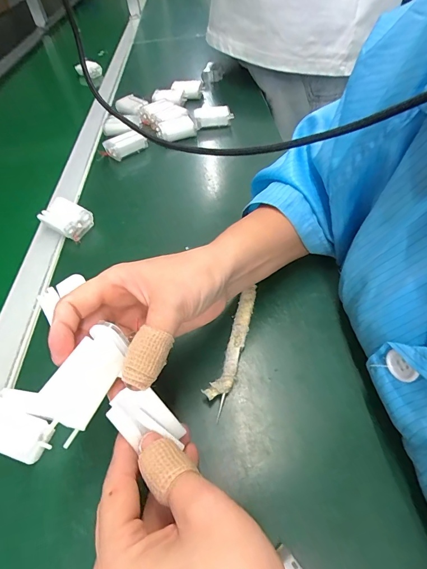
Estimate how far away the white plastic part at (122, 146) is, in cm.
49.9
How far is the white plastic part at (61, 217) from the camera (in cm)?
39.2
